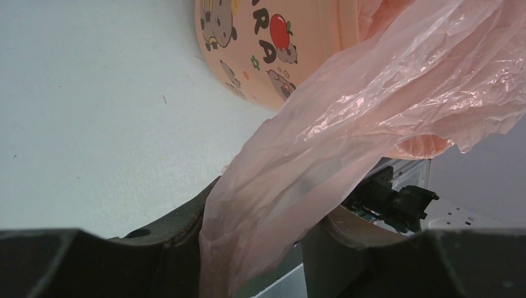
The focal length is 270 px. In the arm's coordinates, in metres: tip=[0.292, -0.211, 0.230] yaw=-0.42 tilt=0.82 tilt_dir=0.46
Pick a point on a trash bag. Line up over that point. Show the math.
Trash bag: pixel (426, 84)
Where the gripper would land: (160, 123)
Offset right in the image ≈ 0.046 m
Offset up in the image ≈ 0.054 m
Image right, in the arm's axes = (cos(yaw), sin(yaw)) = (cos(-0.42), sin(-0.42)) = (0.913, -0.408)
Image up, in the arm's axes = (-sin(yaw), cos(yaw)) = (0.408, 0.913)
Move = offset right * image right + offset up * image up = 0.046 * (0.913, -0.408) + 0.054 * (0.408, 0.913) = (0.064, 0.031) m
Target = tip + move = (0.292, -0.211) + (0.064, 0.031) = (0.356, -0.180) m
Length of the move = sqrt(0.064^2 + 0.031^2) = 0.071 m
Already lined up (within 0.02 m)? 0.071 >= 0.02, so no
